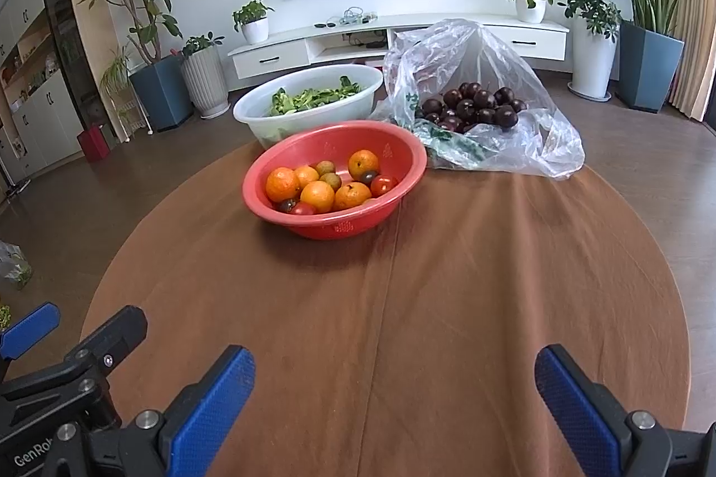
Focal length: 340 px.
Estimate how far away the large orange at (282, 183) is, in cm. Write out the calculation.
Real size ~ 3.8 cm
Edge pixels: (264, 189), (298, 179)
Size in pixels = sqrt((298 - 264)**2 + (189 - 179)**2) = 35 px
Depth = focal length * real size / size in pixels = 340 * 3.8 / 35 = 36.9 cm
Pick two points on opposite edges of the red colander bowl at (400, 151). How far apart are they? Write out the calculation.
Real size ~ 18.4 cm
Edge pixels: (248, 208), (426, 154)
Size in pixels = sqrt((426 - 248)**2 + (208 - 154)**2) = 186 px
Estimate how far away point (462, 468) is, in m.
0.182
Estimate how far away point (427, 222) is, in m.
0.348
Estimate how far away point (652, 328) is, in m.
0.231
